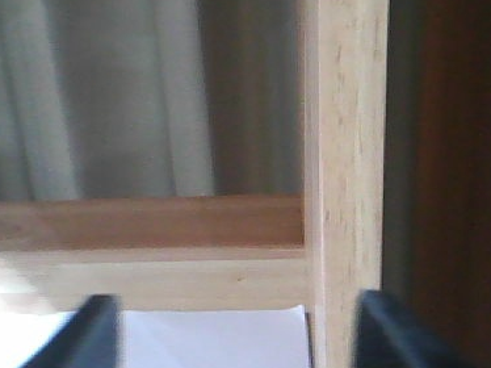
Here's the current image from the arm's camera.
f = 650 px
(1) From what the wrist cam shows, up or down to be dead-on the post located at (351, 80)? Answer in JSON.
Solution: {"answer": "up"}
(2) How far do the fingertips need to slide left or right to match up with the post located at (351, 80)? (in metres) Answer in JSON. Count right as positive.
Solution: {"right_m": 0.030}
(3) how far till the fingertips are even with the post located at (351, 80)
(in metres) Answer in JSON.
Solution: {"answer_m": 0.064}
